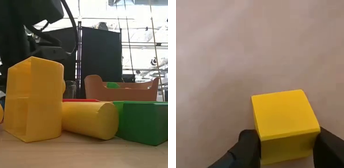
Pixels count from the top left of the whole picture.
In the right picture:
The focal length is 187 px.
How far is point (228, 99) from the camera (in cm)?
10.2
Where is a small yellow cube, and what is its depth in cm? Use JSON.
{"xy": [285, 123], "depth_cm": 8.7}
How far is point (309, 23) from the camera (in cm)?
10.9
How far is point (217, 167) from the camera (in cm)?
6.1
